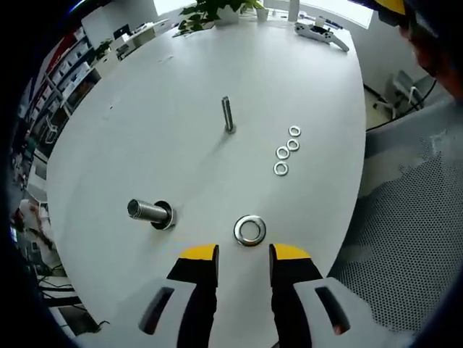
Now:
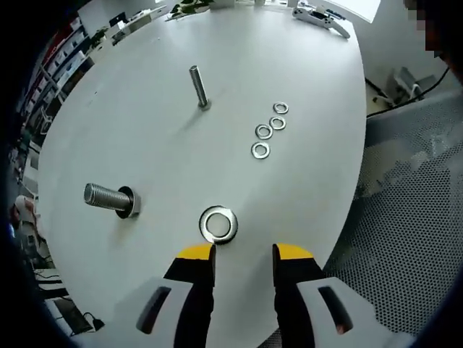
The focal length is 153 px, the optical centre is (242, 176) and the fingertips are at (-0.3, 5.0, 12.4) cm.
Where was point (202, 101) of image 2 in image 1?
[228, 126]
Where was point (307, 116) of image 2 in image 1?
[316, 137]
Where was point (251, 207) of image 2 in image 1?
[275, 215]
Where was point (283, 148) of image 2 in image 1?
[299, 166]
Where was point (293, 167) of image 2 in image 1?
[307, 182]
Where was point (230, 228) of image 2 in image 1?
[260, 232]
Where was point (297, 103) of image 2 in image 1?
[308, 125]
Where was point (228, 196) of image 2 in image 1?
[255, 206]
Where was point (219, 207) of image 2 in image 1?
[250, 216]
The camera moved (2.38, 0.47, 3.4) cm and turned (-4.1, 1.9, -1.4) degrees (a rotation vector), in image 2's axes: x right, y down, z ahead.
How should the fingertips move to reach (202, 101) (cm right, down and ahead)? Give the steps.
Same point in image 1: (228, 126)
Lens distortion: too large to triangulate
Estimated depth ≈ 16.5 cm
Right of the camera ≈ -4.8 cm
Down from the camera ≈ -9.1 cm
From the fingertips = (right, down, depth) - fingertips = (-4.8, -9.1, 16.5) - (-0.3, 5.0, 12.4) = (-4.5, -14.1, 4.1) cm
Would closing now pinch that exact spot? no
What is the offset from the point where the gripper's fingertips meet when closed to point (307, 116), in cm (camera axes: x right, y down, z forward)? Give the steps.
Same point in image 1: (316, 137)
Lens distortion: too large to triangulate
Estimated depth ≈ 17.1 cm
Right of the camera ≈ 8.2 cm
Down from the camera ≈ -7.7 cm
From the fingertips = (right, down, depth) - fingertips = (8.2, -7.7, 17.1) - (-0.3, 5.0, 12.4) = (8.5, -12.7, 4.7) cm
Would closing now pinch that exact spot? no
